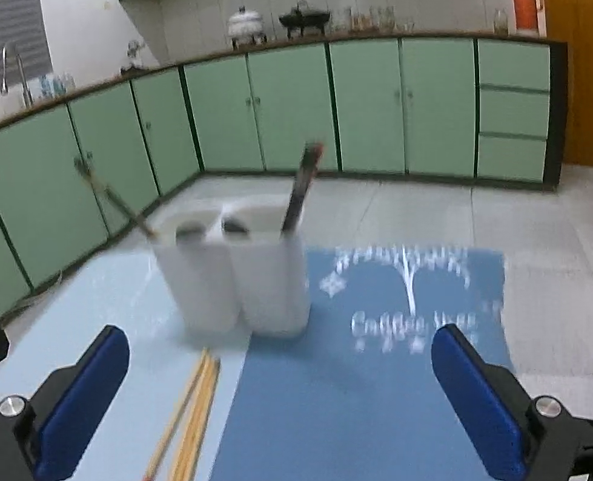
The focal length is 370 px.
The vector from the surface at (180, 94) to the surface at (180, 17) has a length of 0.9m.
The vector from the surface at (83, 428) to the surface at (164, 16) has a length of 3.1m.
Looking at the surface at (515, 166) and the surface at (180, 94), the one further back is the surface at (180, 94).
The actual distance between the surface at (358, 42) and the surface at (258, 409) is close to 1.7m.
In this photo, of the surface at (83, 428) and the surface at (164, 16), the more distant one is the surface at (164, 16).
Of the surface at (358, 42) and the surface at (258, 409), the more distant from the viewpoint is the surface at (358, 42).
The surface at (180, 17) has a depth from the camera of 2.4m.
